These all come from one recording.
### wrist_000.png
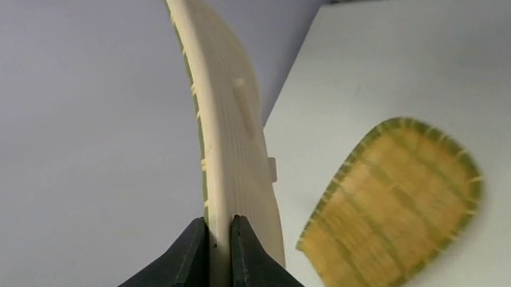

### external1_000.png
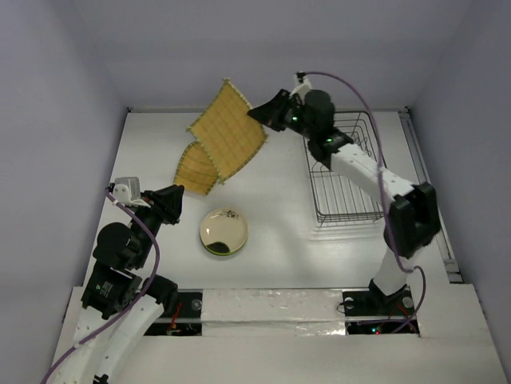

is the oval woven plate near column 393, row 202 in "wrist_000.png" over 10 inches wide no
